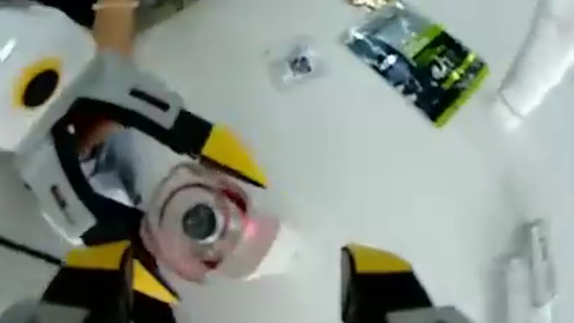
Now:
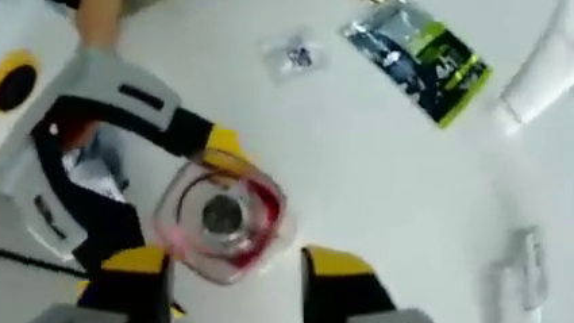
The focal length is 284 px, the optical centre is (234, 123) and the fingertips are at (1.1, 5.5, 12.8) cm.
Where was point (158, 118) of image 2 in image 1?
[164, 118]
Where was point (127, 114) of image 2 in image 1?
[137, 115]
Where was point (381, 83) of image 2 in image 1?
[378, 86]
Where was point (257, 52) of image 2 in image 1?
[261, 61]
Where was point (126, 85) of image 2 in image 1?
[136, 89]
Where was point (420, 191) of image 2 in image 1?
[419, 189]
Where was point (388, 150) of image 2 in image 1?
[386, 150]
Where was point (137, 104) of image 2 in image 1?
[145, 106]
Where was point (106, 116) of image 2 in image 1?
[117, 117]
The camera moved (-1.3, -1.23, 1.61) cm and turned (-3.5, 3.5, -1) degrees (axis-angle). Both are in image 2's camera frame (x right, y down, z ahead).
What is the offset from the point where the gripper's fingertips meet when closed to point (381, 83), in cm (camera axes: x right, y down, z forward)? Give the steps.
In image 1: (378, 86)
Lens distortion: large, but it mostly cancels out here
With the camera's turn undone = (378, 86) rotated by (3.5, -3.5, 1) degrees = (359, 72)
Parallax in x = 359 − 381 = -22 px
Pixels from centre = 359 − 234 = 125 px
Depth = (focal length × move right − pixels from centre × move ahead) ÷ parallax = (284 × (-1.3) − 125 × 1.61) ÷ (-22) = (-369.2 − 201.25) ÷ (-22) = -570.45 ÷ (-22) = 25.9 cm
Right of the camera ≈ 14.9 cm
Down from the camera ≈ -4.1 cm
From the fingertips = (right, down, depth) − fingertips = (14.9, -4.1, 25.9) − (1.1, 5.5, 12.8) = (13.8, -9.6, 13.1) cm
Between the fingers? no
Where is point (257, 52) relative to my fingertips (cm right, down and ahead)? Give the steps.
In image 1: (261, 61)
Lens distortion: small
With the camera's turn undone = (261, 61) rotated by (3.5, -3.5, 1) degrees = (245, 43)
Parallax in x = 245 − 257 = -12 px
Pixels from centre = 245 − 234 = 11 px
Depth = (focal length × move right − pixels from centre × move ahead) ÷ parallax = (284 × (-1.3) − 11 × 1.61) ÷ (-12) = (-369.2 − 17.71) ÷ (-12) = -386.91 ÷ (-12) = 32.2 cm
Right of the camera ≈ 2.6 cm
Down from the camera ≈ -8.3 cm
From the fingertips = (right, down, depth) − fingertips = (2.6, -8.3, 32.2) − (1.1, 5.5, 12.8) = (1.5, -13.8, 19.4) cm
Between the fingers? no
